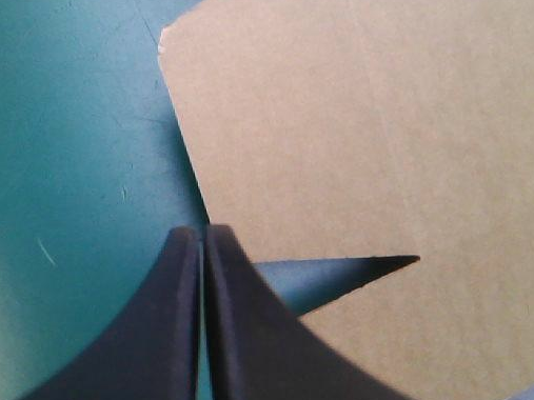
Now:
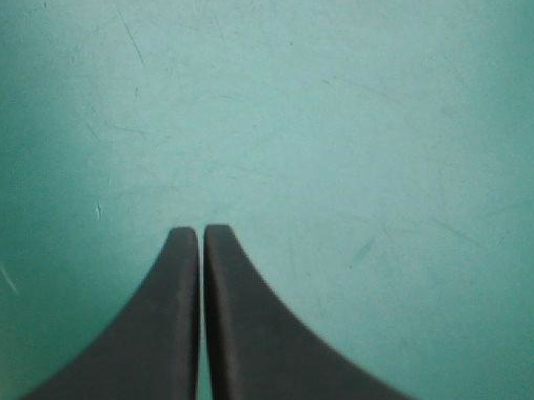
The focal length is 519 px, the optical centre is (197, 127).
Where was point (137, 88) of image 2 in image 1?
[156, 82]
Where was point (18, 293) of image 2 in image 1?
[55, 265]
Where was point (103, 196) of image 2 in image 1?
[127, 180]
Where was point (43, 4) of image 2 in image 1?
[68, 2]
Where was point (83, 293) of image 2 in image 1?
[111, 265]
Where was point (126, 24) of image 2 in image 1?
[145, 21]
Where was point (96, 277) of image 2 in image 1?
[122, 252]
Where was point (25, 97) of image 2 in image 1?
[55, 90]
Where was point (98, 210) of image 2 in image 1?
[123, 192]
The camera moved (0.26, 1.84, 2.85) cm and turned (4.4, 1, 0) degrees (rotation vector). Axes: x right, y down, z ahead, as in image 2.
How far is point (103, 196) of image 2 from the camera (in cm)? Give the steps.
Match in image 1: (127, 180)
Lens distortion: small
With the camera's turn undone = (127, 180) rotated by (-4.4, -1, 0) degrees = (117, 221)
Parallax in y = 221 - 196 = 25 px
Pixels from centre = 221 - 127 = 94 px
Depth = (focal length * move down - pixels from centre * move ahead) / parallax = (519 * 1.84 - 94 * 2.85) / 25 = (954.96 - 267.9) / 25 = 687.06 / 25 = 27.5 cm
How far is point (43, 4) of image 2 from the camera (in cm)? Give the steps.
Match in image 1: (68, 2)
Lens distortion: small
With the camera's turn undone = (68, 2) rotated by (-4.4, -1, 0) degrees = (60, 43)
Parallax in y = 43 - 4 = 39 px
Pixels from centre = 43 - 127 = -84 px
Depth = (focal length * move down - pixels from centre * move ahead) / parallax = (519 * 1.84 - (-84) * 2.85) / 39 = (954.96 - (-239.4)) / 39 = 1194.36 / 39 = 30.6 cm
